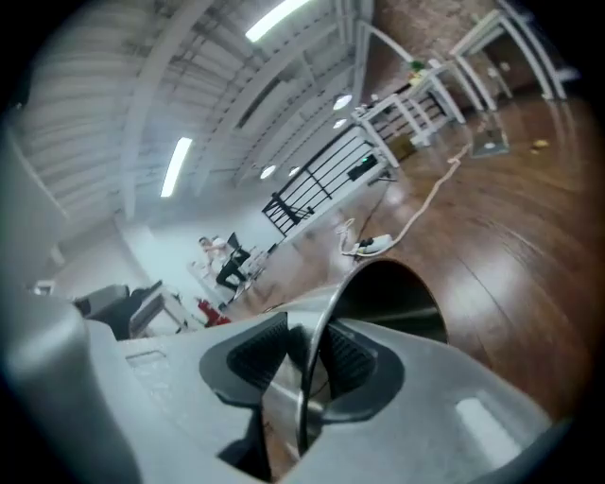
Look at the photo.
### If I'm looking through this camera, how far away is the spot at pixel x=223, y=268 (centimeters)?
227.2 cm

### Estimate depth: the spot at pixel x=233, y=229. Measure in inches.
153.4 in

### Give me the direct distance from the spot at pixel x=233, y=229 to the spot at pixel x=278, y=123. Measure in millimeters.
3447 mm

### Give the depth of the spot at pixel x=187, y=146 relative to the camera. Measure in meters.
1.582 m

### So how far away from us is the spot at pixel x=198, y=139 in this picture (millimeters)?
2159 mm

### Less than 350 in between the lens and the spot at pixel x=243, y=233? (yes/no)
yes

